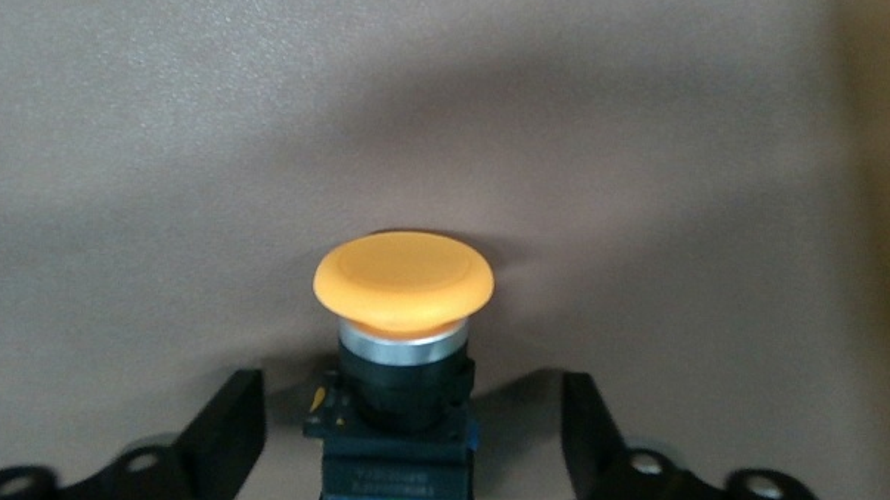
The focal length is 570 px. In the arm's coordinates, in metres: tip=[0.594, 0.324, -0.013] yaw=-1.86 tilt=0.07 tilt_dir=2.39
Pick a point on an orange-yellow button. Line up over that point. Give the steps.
Orange-yellow button: at (405, 285)
Going straight down, the gripper lands at: (419, 392)
Offset right in the picture ≈ 0.002 m
Offset up in the picture ≈ 0.046 m
Picture right, in the arm's axes = (cos(yaw), sin(yaw)) = (cos(-1.86), sin(-1.86)) = (-0.285, -0.958)
Picture up, in the arm's axes = (-sin(yaw), cos(yaw)) = (0.958, -0.285)
Move = offset right × picture right + offset up × picture up = 0.002 × (-0.285, -0.958) + 0.046 × (0.958, -0.285) = (0.043, -0.015) m
Target = tip + move = (0.594, 0.324) + (0.043, -0.015) = (0.637, 0.309) m
Length of the move = √(0.043² + (-0.015)²) = 0.046 m
Lined up before the move (within 0.02 m)? 0.046 ≥ 0.02, so no
